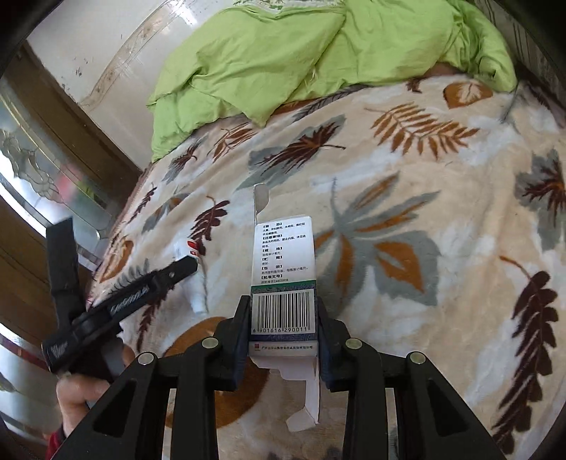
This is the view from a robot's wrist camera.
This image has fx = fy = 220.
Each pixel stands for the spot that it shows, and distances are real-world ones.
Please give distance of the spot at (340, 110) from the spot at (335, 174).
0.167 metres.
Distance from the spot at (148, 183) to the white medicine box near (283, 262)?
0.619 metres.
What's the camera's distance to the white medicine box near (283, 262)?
0.111 metres.
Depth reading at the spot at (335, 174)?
0.226 metres.
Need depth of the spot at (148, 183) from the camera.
0.548 metres.
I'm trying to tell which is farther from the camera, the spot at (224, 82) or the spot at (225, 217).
The spot at (224, 82).
